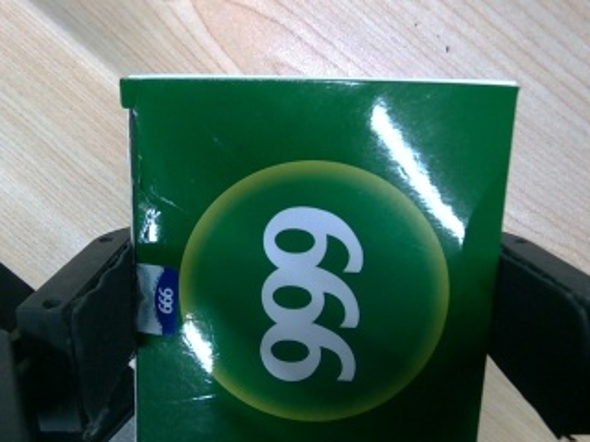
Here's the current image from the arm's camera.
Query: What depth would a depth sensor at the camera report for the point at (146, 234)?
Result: around 0.080 metres
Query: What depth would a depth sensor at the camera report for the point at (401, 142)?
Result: around 0.077 metres
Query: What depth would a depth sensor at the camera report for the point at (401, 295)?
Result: around 0.082 metres
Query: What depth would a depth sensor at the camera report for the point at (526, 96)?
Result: around 0.149 metres
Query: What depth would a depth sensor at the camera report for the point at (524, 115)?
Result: around 0.150 metres
